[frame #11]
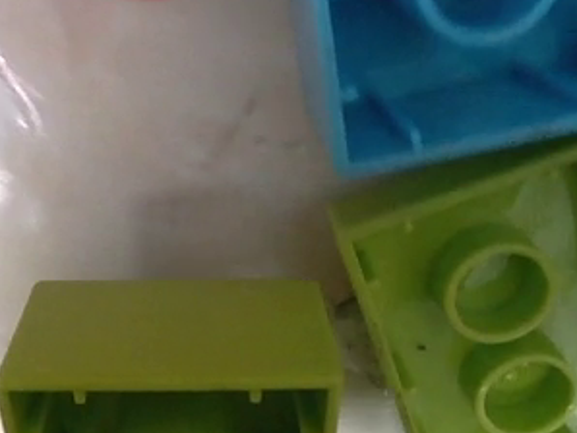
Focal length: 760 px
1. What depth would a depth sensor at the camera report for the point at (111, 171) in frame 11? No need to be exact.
9 cm
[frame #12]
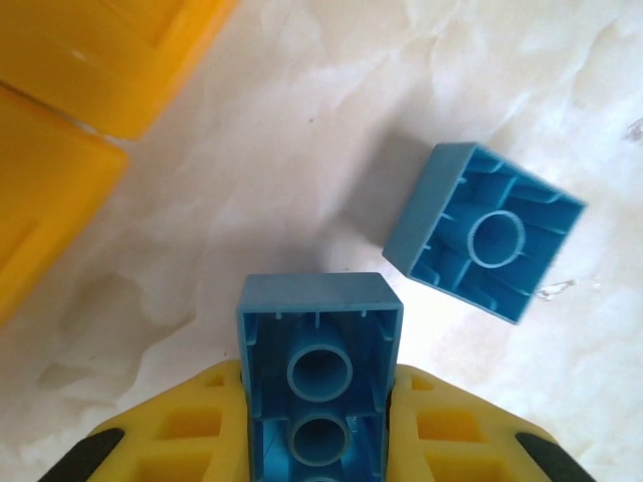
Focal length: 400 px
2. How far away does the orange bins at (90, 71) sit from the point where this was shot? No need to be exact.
5 cm
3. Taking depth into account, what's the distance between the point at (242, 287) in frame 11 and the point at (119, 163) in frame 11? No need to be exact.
2 cm
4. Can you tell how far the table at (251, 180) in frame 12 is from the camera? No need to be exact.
10 cm
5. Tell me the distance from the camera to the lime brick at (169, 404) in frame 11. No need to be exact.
8 cm
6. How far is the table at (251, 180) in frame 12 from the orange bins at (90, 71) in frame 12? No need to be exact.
5 cm
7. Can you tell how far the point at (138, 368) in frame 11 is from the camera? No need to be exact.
7 cm
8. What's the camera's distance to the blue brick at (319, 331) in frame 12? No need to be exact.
8 cm
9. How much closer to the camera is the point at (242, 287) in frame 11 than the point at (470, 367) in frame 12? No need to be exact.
4 cm
